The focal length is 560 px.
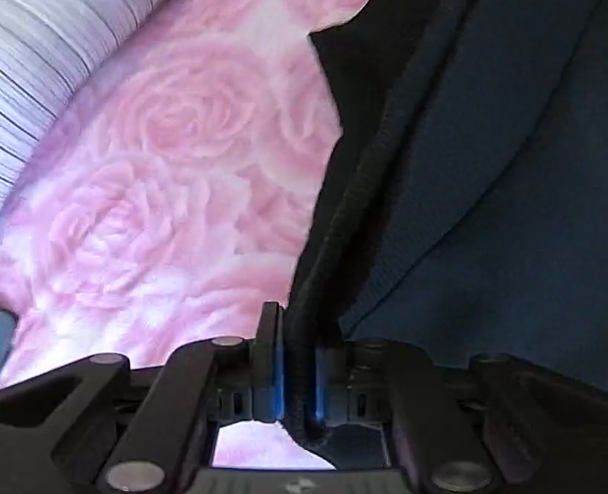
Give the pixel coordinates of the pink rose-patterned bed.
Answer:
(176, 125)

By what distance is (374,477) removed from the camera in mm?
65

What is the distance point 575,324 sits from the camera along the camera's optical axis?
191 mm

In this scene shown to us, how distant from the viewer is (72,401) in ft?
0.267

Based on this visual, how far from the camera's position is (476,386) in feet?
0.311

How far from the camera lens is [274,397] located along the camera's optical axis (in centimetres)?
11.5

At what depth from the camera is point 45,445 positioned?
6.7 centimetres

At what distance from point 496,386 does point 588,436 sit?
2.3 cm

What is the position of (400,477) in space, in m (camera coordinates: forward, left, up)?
(0.065, -0.012, -0.029)

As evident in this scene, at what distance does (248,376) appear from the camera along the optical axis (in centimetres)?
11.4

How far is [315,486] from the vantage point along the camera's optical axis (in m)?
0.063

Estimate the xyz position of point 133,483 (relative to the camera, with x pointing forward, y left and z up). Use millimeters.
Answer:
(63, 21, -30)
